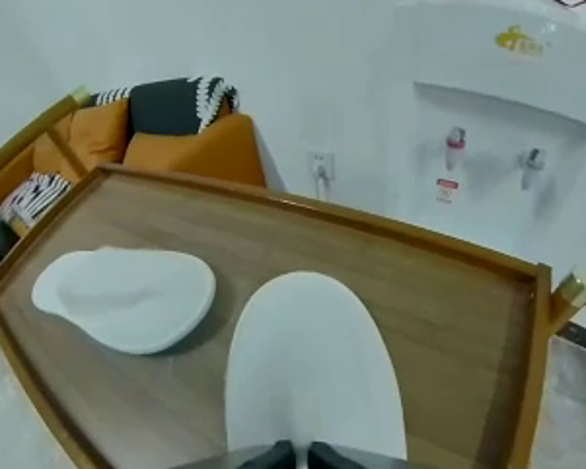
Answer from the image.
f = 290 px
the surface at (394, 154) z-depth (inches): 18.1
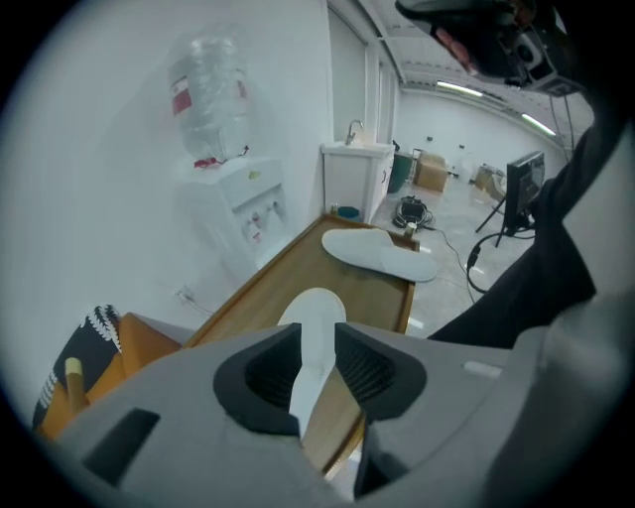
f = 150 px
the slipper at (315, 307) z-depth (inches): 9.8
